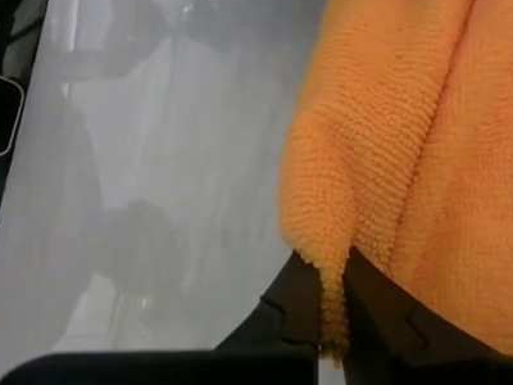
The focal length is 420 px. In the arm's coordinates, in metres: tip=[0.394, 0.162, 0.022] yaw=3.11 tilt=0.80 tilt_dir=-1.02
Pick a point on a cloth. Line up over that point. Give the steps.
Cloth: pixel (493, 154)
Spot straight below the gripper: (360, 269)
Error right in the image: about 0.040 m
Error up in the image: about 0.028 m
Image right, in the arm's axes = (cos(yaw), sin(yaw)) = (cos(3.11), sin(3.11)) = (-1.000, 0.032)
Image up, in the arm's axes = (-sin(yaw), cos(yaw)) = (-0.032, -1.000)
Move = error right * image right + error up * image up = 0.040 * (-1.000, 0.032) + 0.028 * (-0.032, -1.000) = (-0.041, -0.027) m
Goal = tip + move = (0.394, 0.162) + (-0.041, -0.027) = (0.353, 0.135) m
Length of the move = sqrt((-0.041)^2 + (-0.027)^2) = 0.049 m
Lined up already (within 0.02 m)? 0.049 >= 0.02, so no
